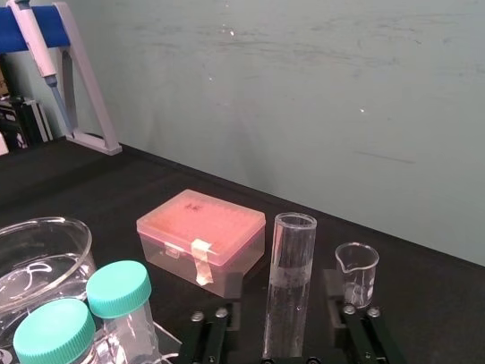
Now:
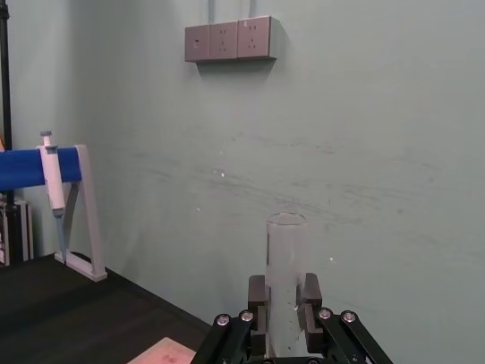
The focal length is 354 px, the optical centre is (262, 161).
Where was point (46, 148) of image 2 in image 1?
[17, 3]
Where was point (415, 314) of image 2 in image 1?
[459, 158]
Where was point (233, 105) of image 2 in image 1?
out of view
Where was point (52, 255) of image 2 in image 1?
[64, 137]
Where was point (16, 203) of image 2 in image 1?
[26, 103]
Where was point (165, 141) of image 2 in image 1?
[163, 5]
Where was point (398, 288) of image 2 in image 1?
[440, 132]
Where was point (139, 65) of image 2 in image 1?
out of view
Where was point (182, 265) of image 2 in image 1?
[201, 141]
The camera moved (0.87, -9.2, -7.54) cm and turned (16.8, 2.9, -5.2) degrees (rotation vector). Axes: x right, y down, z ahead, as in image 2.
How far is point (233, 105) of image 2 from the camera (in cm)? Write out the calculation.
Same point in image 1: out of view, so can't triangulate
Depth ≈ 88.8 cm
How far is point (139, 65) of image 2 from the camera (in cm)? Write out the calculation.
Same point in image 1: out of view, so can't triangulate
Depth ≈ 109.1 cm
